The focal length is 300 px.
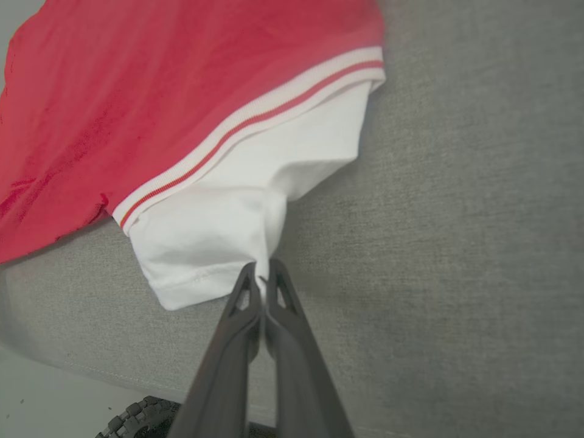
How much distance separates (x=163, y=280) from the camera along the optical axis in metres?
0.143

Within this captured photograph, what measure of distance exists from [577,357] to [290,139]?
0.373 ft

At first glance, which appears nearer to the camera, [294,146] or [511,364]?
[511,364]

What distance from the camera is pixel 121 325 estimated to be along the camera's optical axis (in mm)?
185

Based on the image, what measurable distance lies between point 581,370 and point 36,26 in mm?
501

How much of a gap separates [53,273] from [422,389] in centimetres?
27.1

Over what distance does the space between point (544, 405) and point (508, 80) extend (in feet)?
0.329

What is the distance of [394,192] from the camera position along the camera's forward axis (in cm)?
11.7

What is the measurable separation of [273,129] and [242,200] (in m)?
0.036

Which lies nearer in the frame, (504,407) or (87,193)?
(504,407)

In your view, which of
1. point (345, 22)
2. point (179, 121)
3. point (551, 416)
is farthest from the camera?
point (179, 121)

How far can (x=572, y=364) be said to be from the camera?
0.090 m

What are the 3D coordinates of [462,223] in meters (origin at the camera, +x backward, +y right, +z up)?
(-0.106, 0.056, -0.002)

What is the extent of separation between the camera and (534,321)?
0.313ft

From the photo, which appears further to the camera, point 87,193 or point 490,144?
point 87,193

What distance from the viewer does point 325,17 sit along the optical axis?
13.0cm

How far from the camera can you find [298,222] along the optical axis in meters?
0.132

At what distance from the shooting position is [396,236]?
0.115 m

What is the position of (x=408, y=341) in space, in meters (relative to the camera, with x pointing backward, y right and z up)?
(-0.110, 0.040, -0.043)

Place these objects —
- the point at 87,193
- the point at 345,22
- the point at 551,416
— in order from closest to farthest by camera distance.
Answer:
the point at 551,416
the point at 345,22
the point at 87,193

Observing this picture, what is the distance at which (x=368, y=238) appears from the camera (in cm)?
11.9

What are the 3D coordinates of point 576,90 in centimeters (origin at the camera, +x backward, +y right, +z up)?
(-9.6, 8.6, 3.9)

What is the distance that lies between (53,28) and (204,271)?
1.087 ft
